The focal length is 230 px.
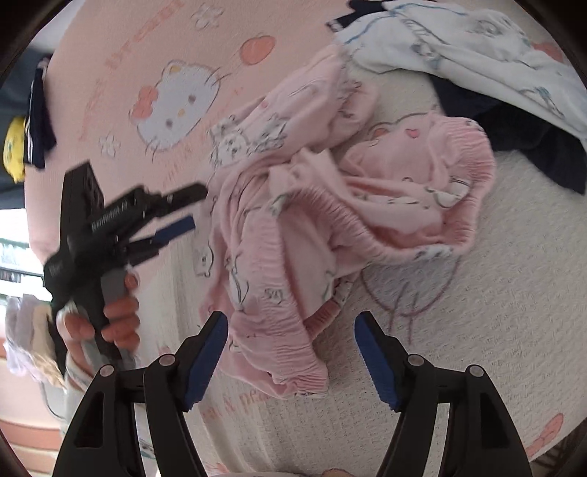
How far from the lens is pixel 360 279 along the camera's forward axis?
0.14m

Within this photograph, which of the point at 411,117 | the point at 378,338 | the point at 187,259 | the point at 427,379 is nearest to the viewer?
the point at 427,379

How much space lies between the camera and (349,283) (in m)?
0.14

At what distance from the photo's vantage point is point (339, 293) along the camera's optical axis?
0.14m

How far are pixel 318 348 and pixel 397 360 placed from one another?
0.279ft

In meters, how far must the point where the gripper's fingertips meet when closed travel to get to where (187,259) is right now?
0.21

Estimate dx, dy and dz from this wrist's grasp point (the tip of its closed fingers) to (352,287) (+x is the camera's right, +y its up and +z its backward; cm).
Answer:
(3.6, 1.4, -1.0)

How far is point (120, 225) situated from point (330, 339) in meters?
0.17

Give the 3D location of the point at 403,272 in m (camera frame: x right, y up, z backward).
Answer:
(0.064, -0.012, -0.119)

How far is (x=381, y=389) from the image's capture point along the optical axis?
6.9cm

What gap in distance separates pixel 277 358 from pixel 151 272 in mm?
366

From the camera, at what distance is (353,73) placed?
15.1cm

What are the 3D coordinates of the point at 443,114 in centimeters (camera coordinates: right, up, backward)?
(9.9, 9.1, -10.3)

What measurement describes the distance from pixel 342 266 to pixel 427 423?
9.2 centimetres

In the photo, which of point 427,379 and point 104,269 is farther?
point 104,269

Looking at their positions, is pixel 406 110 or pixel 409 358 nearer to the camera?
pixel 409 358

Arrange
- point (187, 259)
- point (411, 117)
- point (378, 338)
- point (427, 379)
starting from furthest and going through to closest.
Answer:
point (187, 259)
point (411, 117)
point (378, 338)
point (427, 379)

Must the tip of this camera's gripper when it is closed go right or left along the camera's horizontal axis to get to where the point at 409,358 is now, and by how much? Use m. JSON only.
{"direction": "right", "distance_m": 0.043}

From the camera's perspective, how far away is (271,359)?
0.11 m

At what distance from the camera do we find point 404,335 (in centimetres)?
11.1

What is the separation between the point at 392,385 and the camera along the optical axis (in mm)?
63

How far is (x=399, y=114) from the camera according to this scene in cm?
12.3

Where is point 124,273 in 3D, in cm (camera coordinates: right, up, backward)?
(-16.0, -2.0, -17.0)

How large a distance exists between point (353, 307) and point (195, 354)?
98 mm

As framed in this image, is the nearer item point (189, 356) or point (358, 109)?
point (189, 356)

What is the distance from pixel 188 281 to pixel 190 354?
0.22m

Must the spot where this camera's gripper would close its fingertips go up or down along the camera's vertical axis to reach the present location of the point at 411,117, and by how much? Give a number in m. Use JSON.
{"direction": "up", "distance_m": 0.127}
